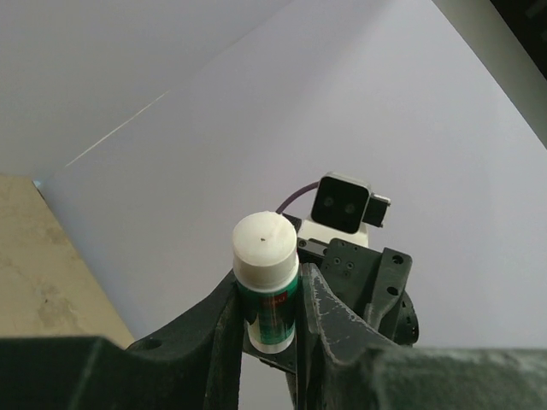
Query: I'd like the distance from the camera to point (455, 91). I need it in cm. Round it. Say it as you would aloud.
Result: Seventy-four centimetres.
Query: I'm checking: point (422, 258) further than 37 centimetres from the camera? (Y/N)
Result: Y.
Query: Could you check if point (538, 51) is closer to the camera than 100 centimetres? (Y/N)
Result: N.
Query: Tell me if point (542, 99) is farther away than point (511, 231). (Y/N)
Result: Y.
Query: Find the depth of point (291, 86). I need it in cm. Round it. Say it as you would aloud.
Result: Eighty centimetres.
Query: how far is point (538, 51) from point (422, 258) in real life
I need it in cm. Round it. Say it as you would aloud.
Result: Two hundred fourteen centimetres.
Query: Calculate the distance from point (9, 312) to point (291, 86). I need it in cm. Round it. Say it as you would aloud.
Result: Sixty-four centimetres.
